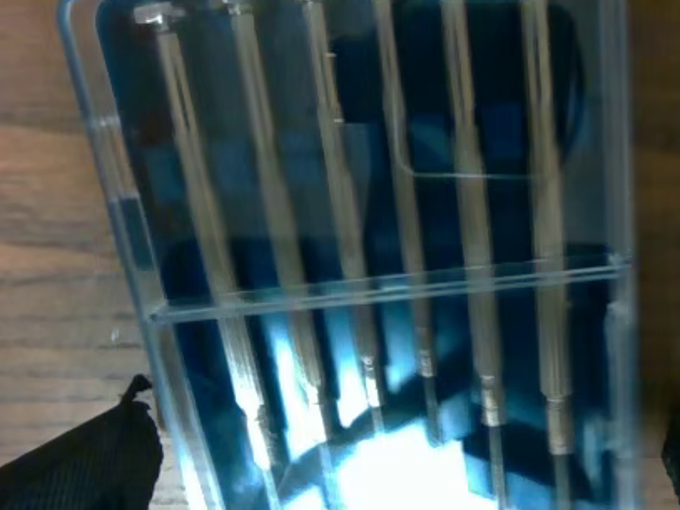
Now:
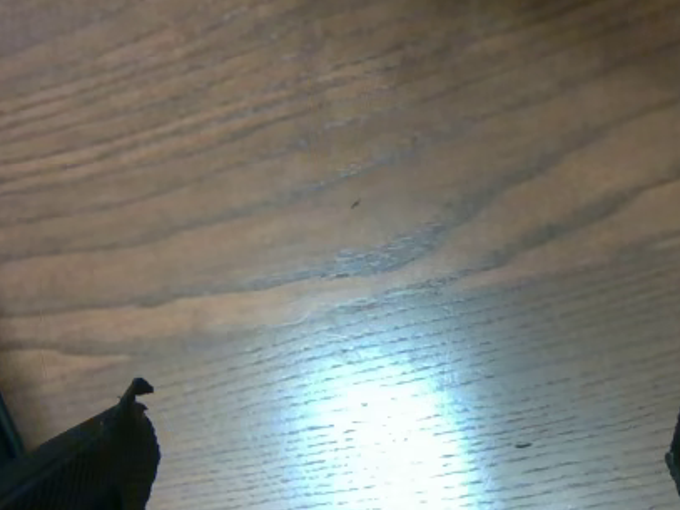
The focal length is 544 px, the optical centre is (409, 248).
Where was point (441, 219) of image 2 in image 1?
out of view
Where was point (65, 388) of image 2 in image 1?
out of view
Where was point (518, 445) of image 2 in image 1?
out of view
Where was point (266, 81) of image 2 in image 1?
out of view
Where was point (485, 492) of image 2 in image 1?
out of view
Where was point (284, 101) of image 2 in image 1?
out of view
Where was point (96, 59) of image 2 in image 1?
out of view
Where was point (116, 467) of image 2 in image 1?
on the gripper
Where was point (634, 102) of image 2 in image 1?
out of view
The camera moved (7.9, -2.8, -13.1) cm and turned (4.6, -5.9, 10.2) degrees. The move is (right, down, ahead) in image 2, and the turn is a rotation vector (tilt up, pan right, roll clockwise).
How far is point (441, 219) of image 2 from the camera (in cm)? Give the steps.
Same point in image 1: out of view, so can't triangulate
Depth ≈ 20.2 cm
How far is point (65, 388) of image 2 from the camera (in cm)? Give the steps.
Same point in image 1: out of view, so can't triangulate
Depth ≈ 23.7 cm
